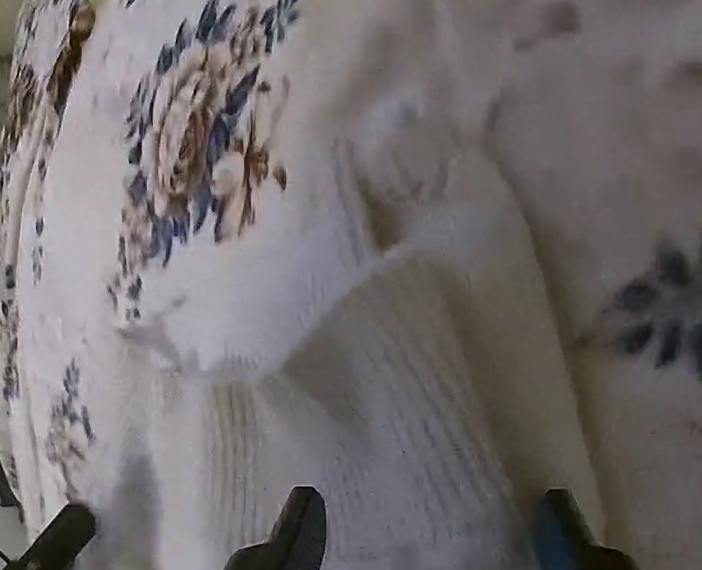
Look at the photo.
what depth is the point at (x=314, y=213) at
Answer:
22.9 centimetres
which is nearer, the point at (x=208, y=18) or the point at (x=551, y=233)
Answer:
the point at (x=551, y=233)
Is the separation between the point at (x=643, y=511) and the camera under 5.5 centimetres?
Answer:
no
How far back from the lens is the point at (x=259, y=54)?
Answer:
27.6 centimetres
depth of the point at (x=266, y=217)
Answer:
25.7 centimetres
